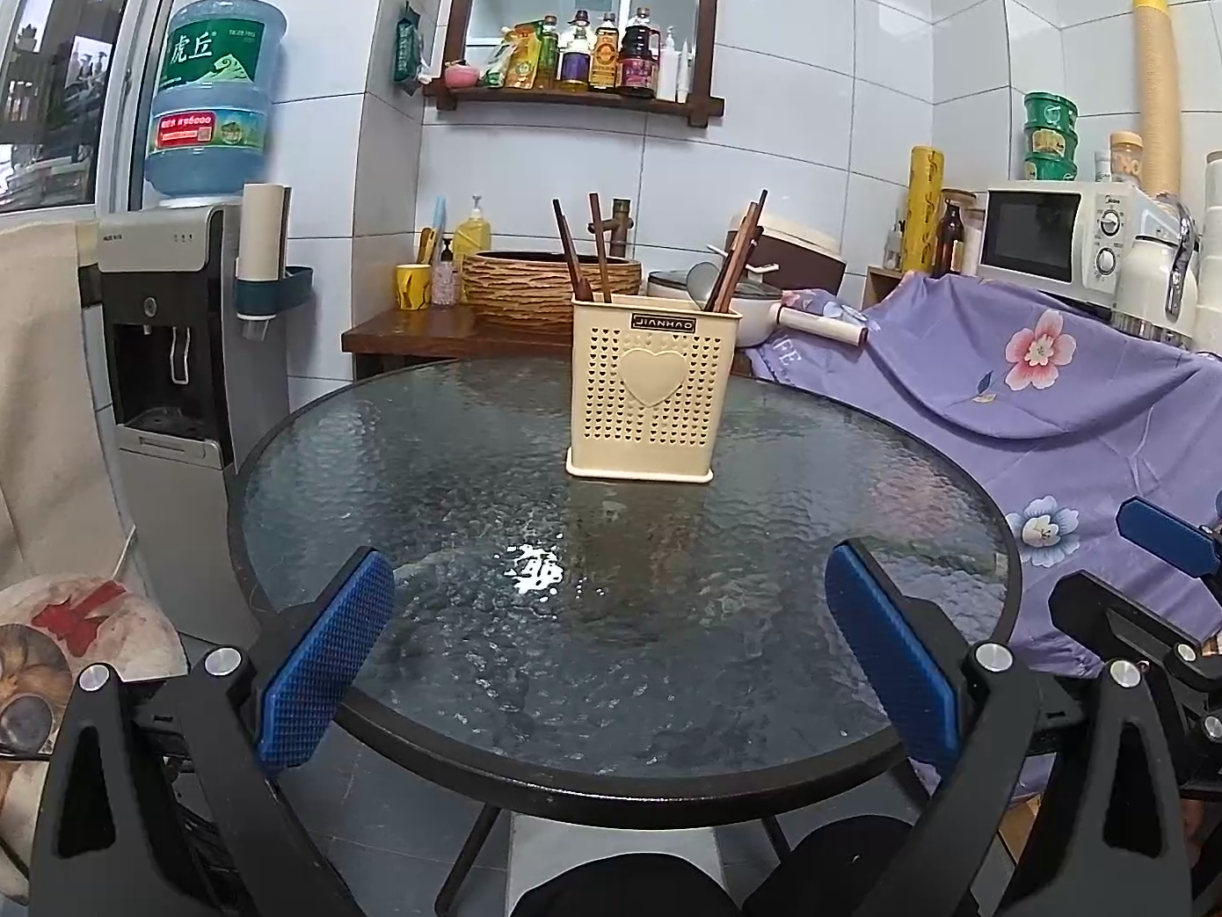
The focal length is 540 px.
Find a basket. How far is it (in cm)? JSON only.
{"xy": [549, 289], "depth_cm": 98.0}
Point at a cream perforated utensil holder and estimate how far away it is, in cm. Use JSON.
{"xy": [652, 384], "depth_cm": 45.1}
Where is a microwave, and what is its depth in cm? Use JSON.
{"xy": [1051, 232], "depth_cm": 79.8}
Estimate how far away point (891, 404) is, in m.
0.88
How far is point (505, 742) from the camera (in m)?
0.20
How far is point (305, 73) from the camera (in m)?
0.84
